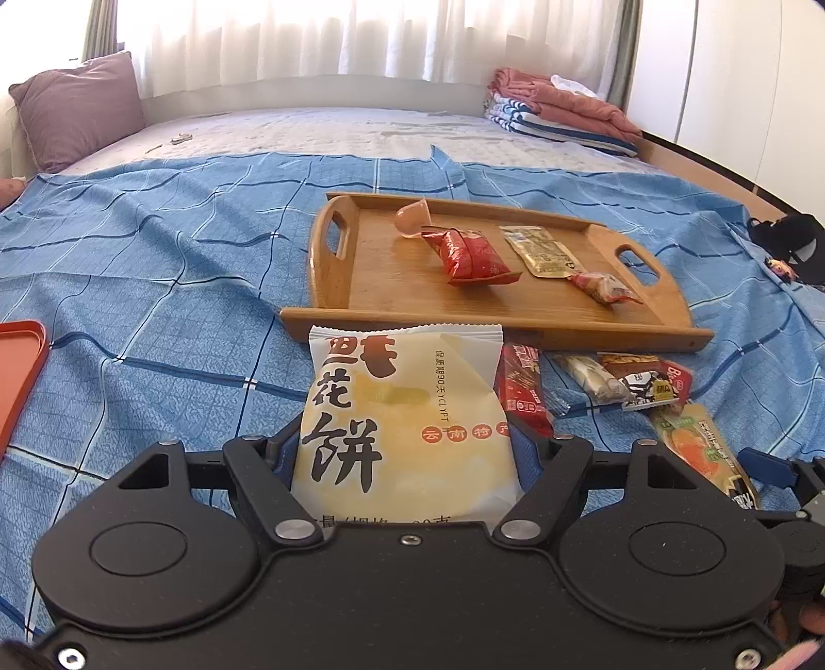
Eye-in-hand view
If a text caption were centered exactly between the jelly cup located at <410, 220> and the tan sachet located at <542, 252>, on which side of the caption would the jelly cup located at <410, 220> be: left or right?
left

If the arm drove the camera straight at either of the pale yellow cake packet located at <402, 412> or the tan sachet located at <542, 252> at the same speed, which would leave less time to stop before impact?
the pale yellow cake packet

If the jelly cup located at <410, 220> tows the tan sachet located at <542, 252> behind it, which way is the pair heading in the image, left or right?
left

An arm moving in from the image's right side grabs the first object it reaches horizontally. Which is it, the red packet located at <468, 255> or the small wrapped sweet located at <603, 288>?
the small wrapped sweet

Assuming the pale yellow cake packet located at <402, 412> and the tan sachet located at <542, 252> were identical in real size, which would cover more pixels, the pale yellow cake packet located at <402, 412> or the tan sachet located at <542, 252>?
the pale yellow cake packet

